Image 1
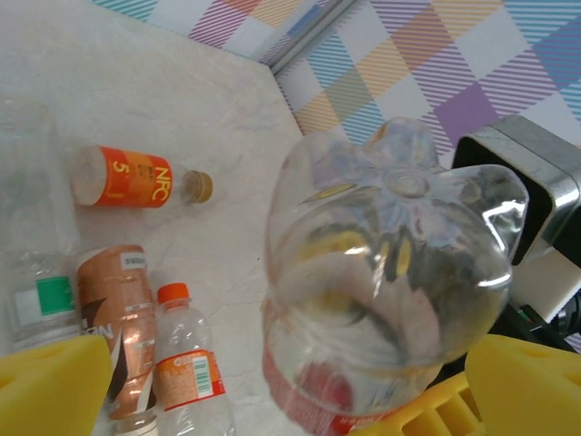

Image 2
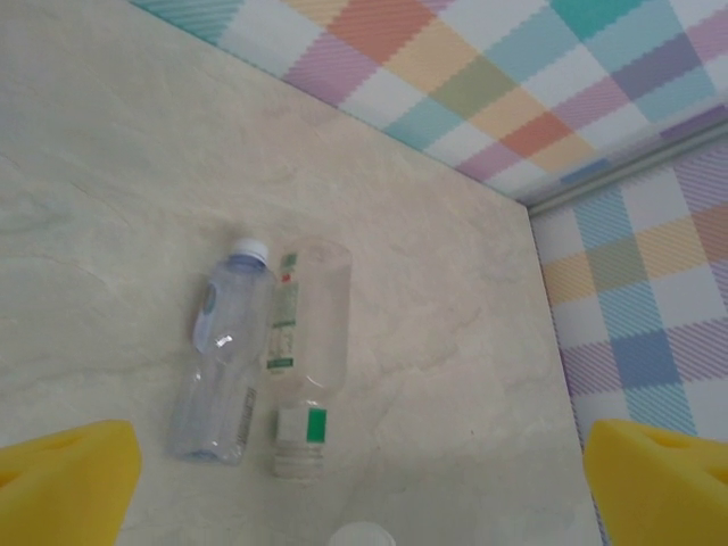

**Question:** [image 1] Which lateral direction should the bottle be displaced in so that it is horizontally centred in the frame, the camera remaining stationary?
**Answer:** right

